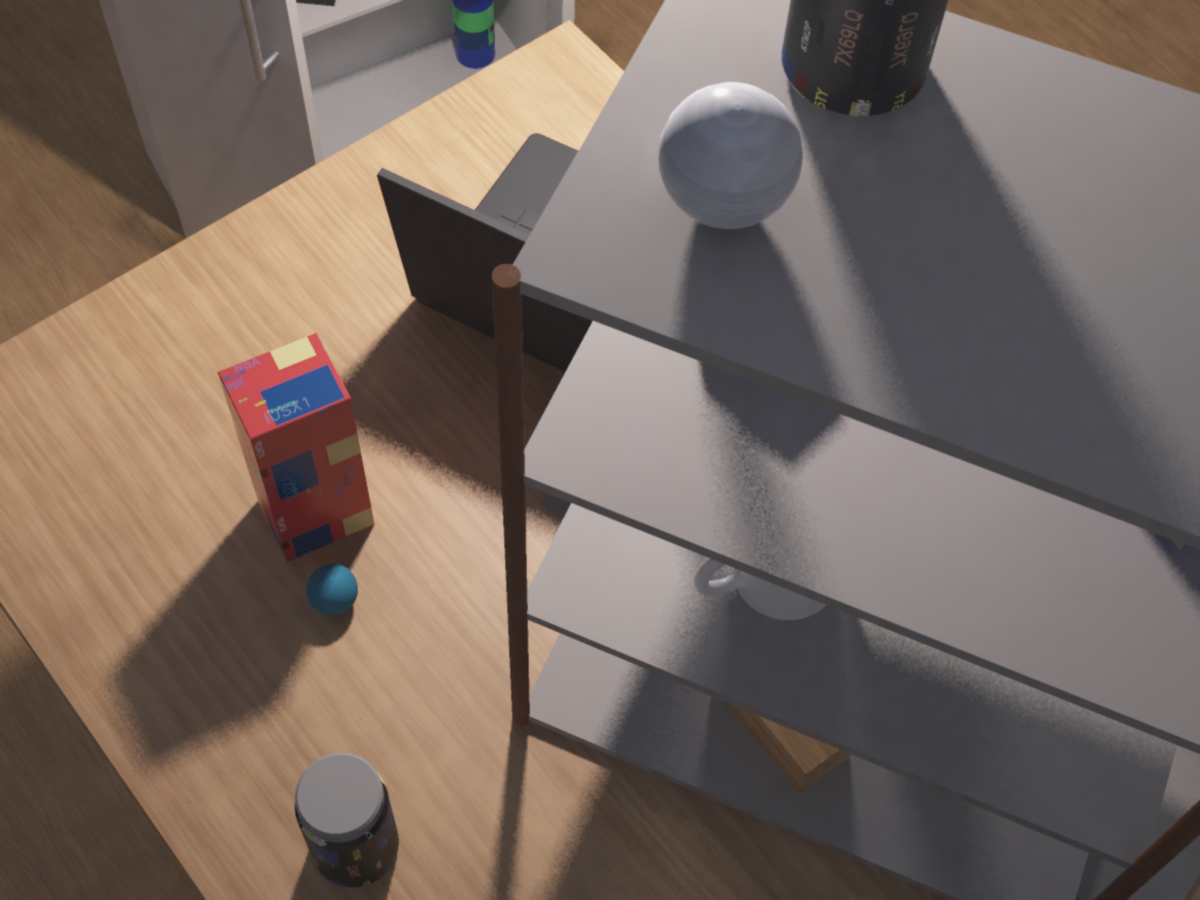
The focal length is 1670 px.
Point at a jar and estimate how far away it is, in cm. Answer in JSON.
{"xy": [346, 820], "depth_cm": 110.6}
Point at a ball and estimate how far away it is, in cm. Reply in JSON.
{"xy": [332, 589], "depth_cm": 127.8}
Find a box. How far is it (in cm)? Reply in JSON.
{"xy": [299, 445], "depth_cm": 119.9}
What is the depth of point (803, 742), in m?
1.210
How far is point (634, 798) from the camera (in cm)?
124.2
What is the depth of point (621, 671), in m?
1.279
